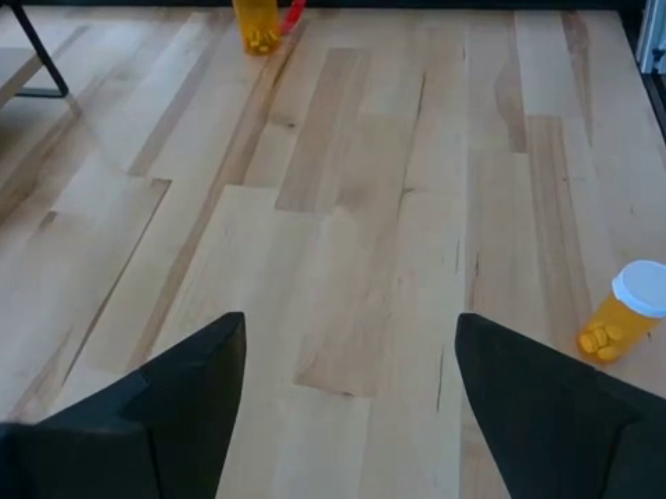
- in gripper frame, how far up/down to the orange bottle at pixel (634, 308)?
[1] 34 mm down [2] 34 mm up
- [1]
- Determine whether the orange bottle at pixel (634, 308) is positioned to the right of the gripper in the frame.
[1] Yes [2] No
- [1]
